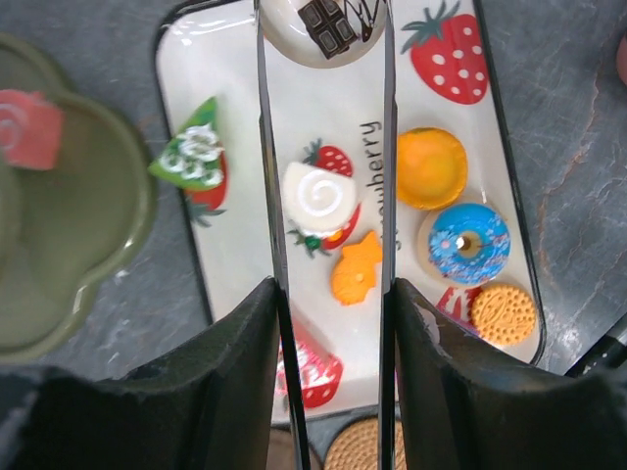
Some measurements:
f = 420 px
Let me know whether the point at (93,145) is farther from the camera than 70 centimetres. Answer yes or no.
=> No.
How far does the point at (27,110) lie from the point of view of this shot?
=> 34.6 centimetres.
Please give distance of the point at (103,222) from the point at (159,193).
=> 5.3 centimetres.
